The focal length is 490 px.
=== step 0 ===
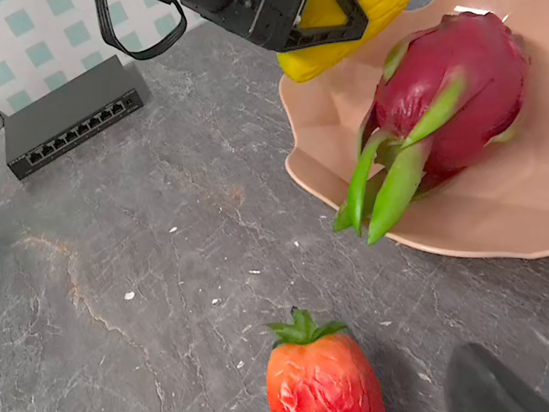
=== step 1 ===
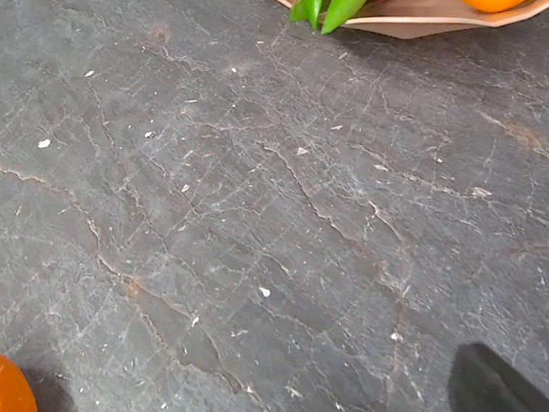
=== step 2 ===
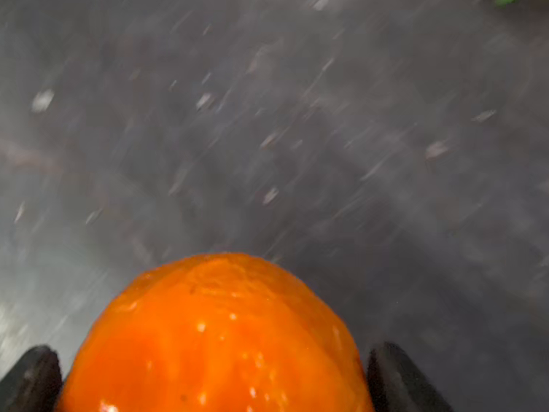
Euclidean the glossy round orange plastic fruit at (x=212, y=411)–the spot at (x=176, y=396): 0.006 metres
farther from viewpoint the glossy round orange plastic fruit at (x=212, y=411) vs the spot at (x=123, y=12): the spot at (x=123, y=12)
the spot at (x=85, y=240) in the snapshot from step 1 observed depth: 0.266 metres
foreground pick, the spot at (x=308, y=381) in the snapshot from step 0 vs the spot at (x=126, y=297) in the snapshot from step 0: the spot at (x=308, y=381) in the snapshot from step 0
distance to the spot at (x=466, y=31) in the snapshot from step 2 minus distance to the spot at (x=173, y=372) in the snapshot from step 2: 0.129 metres
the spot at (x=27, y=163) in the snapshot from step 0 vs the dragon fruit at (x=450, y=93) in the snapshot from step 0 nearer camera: the dragon fruit at (x=450, y=93) in the snapshot from step 0
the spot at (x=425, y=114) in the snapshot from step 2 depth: 0.206 metres
